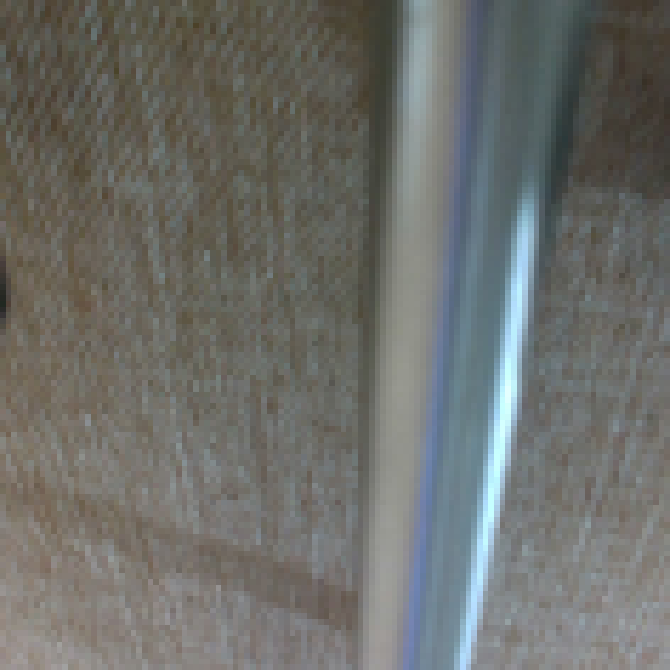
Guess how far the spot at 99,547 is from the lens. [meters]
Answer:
0.112 m.
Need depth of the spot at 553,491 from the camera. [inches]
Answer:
3.8 in.
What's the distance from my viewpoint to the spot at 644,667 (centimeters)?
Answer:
11.9 cm.
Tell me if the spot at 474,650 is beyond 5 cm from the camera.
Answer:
Yep.
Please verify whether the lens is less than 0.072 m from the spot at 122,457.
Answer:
Nope.
